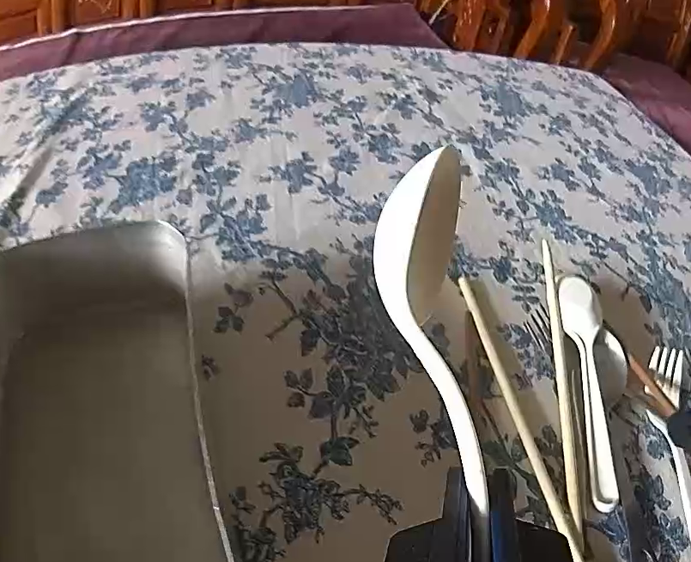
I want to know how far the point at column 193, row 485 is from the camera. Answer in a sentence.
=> As far as I can tell, the point at column 193, row 485 is 0.210 m from the camera.
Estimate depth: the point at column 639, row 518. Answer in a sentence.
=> The z-distance from the camera to the point at column 639, row 518 is 0.204 m.
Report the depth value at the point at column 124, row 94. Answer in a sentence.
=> The distance between the camera and the point at column 124, row 94 comes out to 0.475 m.
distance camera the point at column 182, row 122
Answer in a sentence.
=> The z-distance from the camera to the point at column 182, row 122 is 0.432 m.
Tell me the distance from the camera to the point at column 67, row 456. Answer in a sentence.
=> From the lens, the point at column 67, row 456 is about 0.213 m away.
